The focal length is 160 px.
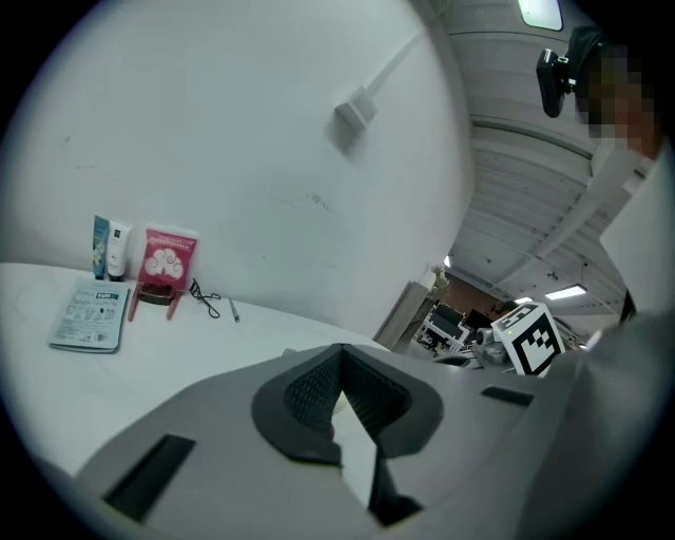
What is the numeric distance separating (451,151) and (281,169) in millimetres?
1112

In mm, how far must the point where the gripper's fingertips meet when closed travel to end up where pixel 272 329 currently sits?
291

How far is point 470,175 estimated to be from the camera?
4.046ft

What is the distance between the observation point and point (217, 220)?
26.5cm

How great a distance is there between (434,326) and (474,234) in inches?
75.66

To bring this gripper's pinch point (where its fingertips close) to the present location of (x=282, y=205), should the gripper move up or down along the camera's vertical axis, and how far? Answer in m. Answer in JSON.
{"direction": "up", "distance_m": 0.196}

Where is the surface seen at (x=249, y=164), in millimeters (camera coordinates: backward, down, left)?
(-254, -202, 172)

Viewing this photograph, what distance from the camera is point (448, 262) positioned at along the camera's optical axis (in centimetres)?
384.2

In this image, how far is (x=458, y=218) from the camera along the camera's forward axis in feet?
4.668

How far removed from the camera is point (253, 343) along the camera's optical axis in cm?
27.0

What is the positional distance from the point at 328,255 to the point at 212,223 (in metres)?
0.327

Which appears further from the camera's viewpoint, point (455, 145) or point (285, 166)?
point (455, 145)

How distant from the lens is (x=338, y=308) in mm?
658

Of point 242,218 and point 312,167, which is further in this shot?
point 312,167

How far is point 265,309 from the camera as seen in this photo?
0.389 metres

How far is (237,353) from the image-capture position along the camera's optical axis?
0.747ft

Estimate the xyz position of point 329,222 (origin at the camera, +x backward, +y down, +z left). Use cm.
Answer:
(-44.4, -13.1, 2.4)

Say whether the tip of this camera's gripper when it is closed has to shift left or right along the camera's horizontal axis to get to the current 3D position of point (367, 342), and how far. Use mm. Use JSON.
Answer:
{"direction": "right", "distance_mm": 93}

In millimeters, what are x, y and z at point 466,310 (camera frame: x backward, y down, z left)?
(-3571, 1174, -3507)

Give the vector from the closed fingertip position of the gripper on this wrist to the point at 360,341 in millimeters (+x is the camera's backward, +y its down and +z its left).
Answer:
(-382, 188, -65)

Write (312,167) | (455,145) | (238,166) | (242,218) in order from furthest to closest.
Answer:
(455,145) → (312,167) → (242,218) → (238,166)

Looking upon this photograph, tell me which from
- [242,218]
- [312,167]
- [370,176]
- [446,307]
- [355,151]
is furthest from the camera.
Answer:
[446,307]

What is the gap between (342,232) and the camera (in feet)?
1.621

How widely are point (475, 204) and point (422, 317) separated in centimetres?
178.1

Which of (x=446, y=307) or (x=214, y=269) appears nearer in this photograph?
(x=214, y=269)

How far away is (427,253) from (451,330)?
2.607 meters

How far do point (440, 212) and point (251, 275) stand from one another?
1.202 meters
